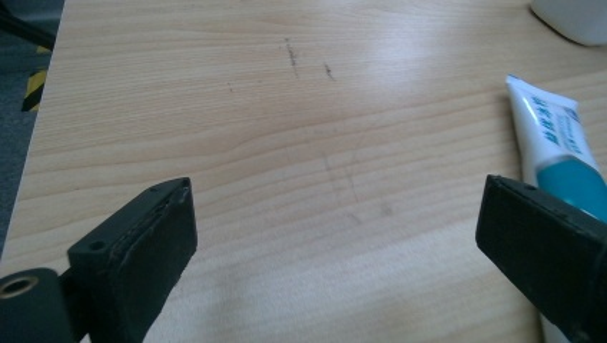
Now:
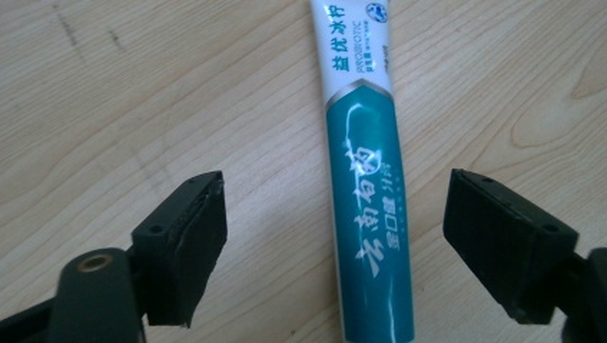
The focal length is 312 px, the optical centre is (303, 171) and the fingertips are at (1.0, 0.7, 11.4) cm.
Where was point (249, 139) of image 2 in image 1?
[438, 180]
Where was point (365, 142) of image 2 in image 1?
[584, 205]
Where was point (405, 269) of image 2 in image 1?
out of view
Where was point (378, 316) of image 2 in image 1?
out of view
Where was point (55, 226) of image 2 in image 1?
[225, 192]
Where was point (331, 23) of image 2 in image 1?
[537, 107]
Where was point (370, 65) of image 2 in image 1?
[576, 148]
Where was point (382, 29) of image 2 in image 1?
[580, 127]
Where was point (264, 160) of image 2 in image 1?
[451, 203]
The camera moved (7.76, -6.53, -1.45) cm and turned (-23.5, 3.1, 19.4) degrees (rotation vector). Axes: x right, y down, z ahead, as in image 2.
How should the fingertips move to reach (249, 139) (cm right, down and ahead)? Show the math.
Match in image 1: (438, 180)
Lens distortion: small
Without the rotation = (438, 180) rotated by (23.5, -3.1, -19.4) degrees = (404, 1)
Parallax in x = 404 - 249 = 155 px
Pixels from centre = 404 - 303 = 101 px
Depth = (focal length * move right - pixels from centre * move ahead) / parallax = (312 * 7.76 - 101 * (-1.45)) / 155 = (2421.12 - (-146.45)) / 155 = 2567.57 / 155 = 16.6 cm
Right of the camera = (x - centre x) * depth / focal length = (249 - 303) * 16.6 / 312 = -2.9 cm
Down from the camera = (y - centre y) * depth / focal length = (139 - 171) * 16.6 / 312 = -1.7 cm
From the fingertips = (right, down, depth) - fingertips = (-2.9, -1.7, 16.6) - (1.0, 0.7, 11.4) = (-3.9, -2.4, 5.2) cm
Between the fingers? no
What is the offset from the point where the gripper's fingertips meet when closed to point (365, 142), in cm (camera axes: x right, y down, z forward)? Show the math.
Match in image 1: (584, 205)
Lens distortion: small
Without the rotation = (584, 205) rotated by (23.5, -3.1, -19.4) degrees = (555, -23)
Parallax in x = 555 - 365 = 190 px
Pixels from centre = 555 - 303 = 252 px
Depth = (focal length * move right - pixels from centre * move ahead) / parallax = (312 * 7.76 - 252 * (-1.45)) / 190 = (2421.12 - (-365.4)) / 190 = 2786.52 / 190 = 14.7 cm
Right of the camera = (x - centre x) * depth / focal length = (365 - 303) * 14.7 / 312 = 2.9 cm
Down from the camera = (y - centre y) * depth / focal length = (142 - 171) * 14.7 / 312 = -1.4 cm
From the fingertips = (right, down, depth) - fingertips = (2.9, -1.4, 14.7) - (1.0, 0.7, 11.4) = (1.9, -2.1, 3.3) cm
Between the fingers? no
